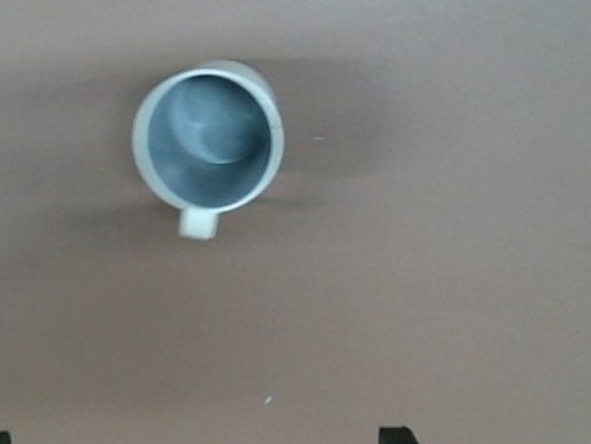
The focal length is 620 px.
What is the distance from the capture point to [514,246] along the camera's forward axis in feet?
1.58

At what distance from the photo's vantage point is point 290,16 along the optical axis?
1.382 feet

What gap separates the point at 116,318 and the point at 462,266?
278 millimetres

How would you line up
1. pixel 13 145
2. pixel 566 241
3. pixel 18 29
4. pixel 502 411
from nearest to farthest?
pixel 18 29 < pixel 13 145 < pixel 566 241 < pixel 502 411

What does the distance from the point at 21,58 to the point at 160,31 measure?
104 mm

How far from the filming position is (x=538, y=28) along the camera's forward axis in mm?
428

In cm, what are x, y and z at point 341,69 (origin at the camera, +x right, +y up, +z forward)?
(3.2, 10.6, 43.5)

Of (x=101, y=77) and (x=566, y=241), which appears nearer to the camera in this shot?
(x=101, y=77)

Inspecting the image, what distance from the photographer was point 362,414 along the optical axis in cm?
53.3

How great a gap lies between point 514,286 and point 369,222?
0.12 m

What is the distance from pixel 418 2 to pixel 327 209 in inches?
6.19

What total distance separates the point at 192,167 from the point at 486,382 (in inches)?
11.75

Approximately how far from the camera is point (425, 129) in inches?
17.73

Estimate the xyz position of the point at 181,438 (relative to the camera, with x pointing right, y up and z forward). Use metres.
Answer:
(-0.100, -0.190, 0.541)

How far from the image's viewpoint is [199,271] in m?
0.49

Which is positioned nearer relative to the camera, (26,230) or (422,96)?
(422,96)

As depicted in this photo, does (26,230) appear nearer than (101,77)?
No

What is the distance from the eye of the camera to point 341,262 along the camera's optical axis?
485 millimetres

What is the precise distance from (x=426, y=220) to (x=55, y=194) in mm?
283

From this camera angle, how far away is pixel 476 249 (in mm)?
483

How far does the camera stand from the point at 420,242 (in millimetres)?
480

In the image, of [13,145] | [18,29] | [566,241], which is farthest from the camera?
[566,241]

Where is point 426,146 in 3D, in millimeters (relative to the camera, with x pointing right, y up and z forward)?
(93, 54, 455)
